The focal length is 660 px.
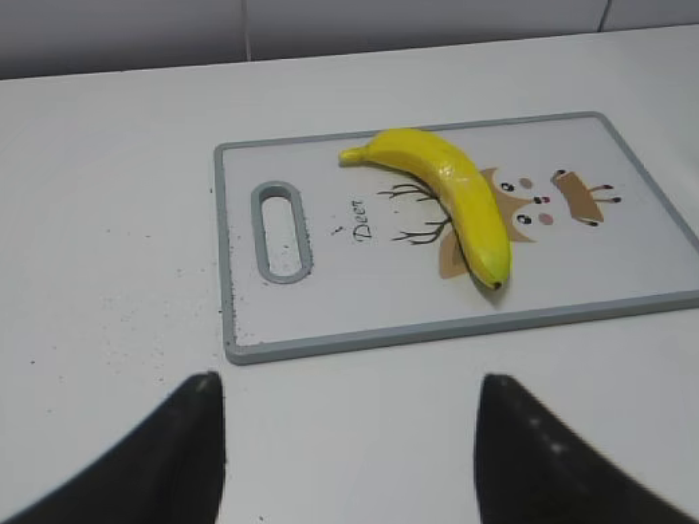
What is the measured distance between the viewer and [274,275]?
0.486 meters

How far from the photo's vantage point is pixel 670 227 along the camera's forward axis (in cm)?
51.9

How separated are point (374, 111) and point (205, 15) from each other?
21.3 centimetres

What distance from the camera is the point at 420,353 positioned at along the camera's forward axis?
1.470 ft

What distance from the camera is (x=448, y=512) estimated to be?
376 millimetres

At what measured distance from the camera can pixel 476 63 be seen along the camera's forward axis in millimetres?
685

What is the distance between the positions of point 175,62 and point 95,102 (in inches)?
4.32

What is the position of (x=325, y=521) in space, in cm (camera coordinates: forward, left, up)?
(37.3, 1.4, -14.5)

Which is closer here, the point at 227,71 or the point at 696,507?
the point at 696,507

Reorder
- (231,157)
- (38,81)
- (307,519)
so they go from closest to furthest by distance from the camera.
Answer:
(307,519) < (231,157) < (38,81)

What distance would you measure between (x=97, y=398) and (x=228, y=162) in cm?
24.0

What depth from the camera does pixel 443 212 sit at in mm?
532

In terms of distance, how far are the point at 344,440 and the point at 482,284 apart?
0.156 m

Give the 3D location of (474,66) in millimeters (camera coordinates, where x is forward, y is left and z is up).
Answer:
(681, -129, 203)

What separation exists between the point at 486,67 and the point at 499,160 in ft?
0.497

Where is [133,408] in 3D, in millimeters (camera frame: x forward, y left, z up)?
(420, 137, -93)

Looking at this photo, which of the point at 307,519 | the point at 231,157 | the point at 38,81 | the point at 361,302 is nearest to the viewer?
the point at 307,519

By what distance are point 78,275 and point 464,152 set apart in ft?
1.105

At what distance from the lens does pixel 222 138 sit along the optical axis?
606 mm

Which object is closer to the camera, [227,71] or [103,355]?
[103,355]

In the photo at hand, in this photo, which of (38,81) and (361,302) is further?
(38,81)

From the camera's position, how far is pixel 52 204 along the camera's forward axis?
1.803 feet

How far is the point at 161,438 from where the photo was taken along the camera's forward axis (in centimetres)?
9.2
